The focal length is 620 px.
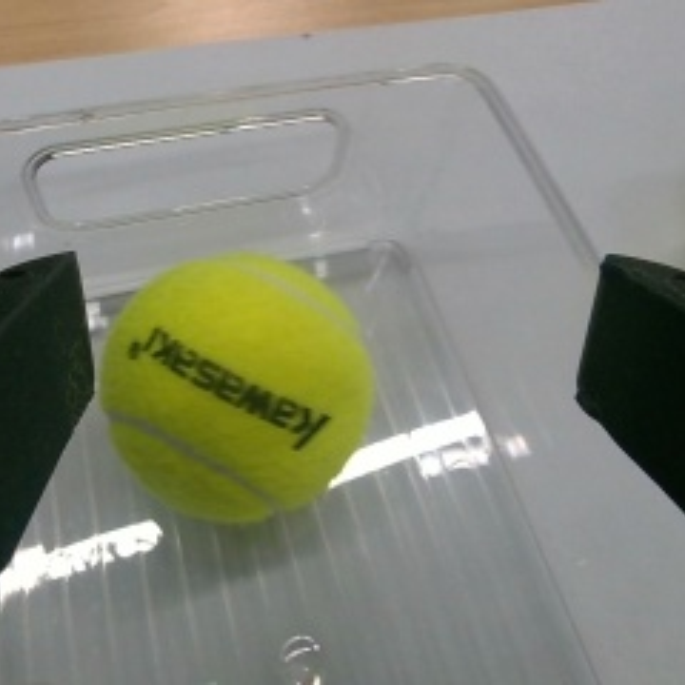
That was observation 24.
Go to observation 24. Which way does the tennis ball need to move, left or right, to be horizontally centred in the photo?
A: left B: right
B
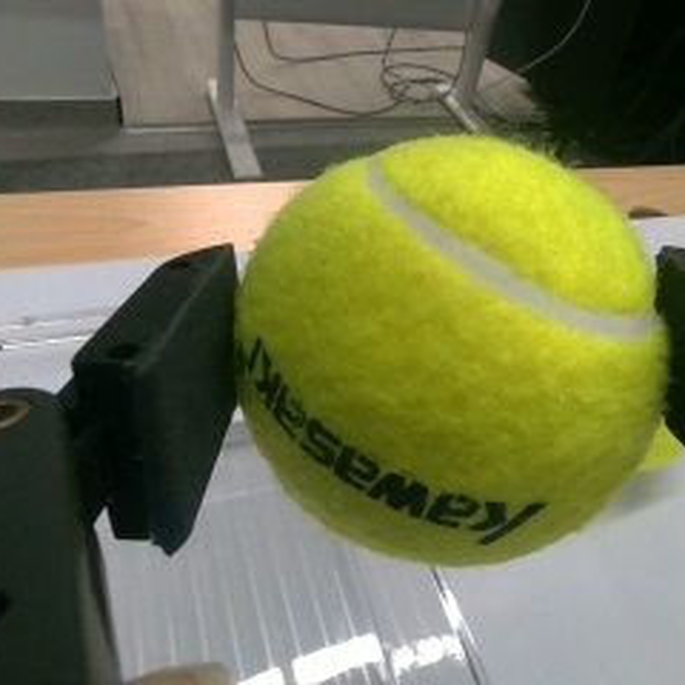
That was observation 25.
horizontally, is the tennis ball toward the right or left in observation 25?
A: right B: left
A
